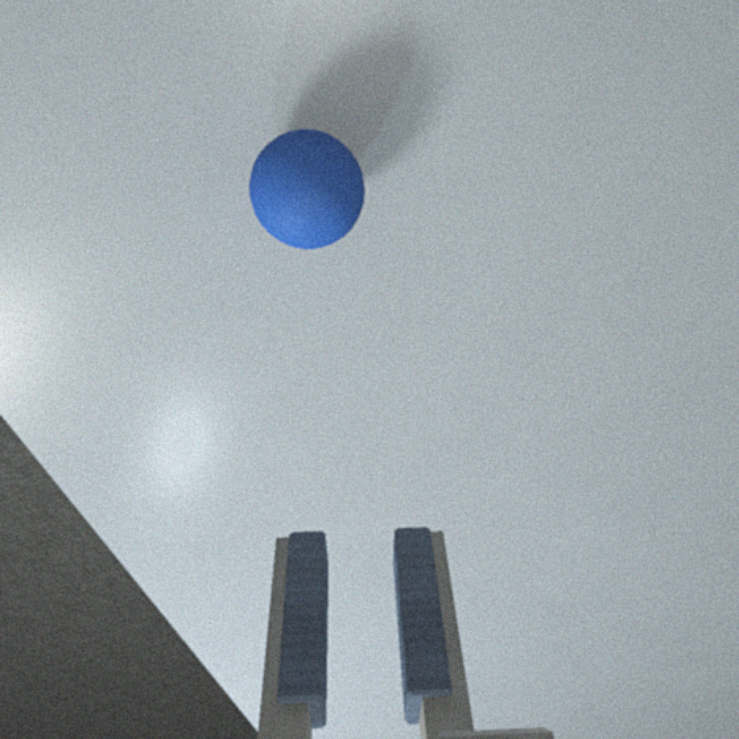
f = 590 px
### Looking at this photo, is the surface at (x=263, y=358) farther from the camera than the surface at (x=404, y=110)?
yes

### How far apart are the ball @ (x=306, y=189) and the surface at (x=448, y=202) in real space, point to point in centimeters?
6.1

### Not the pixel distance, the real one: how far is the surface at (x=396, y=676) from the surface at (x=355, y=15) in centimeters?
46.0

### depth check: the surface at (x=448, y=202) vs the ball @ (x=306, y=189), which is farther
surface at (x=448, y=202)

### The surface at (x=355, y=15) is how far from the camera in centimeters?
16.3

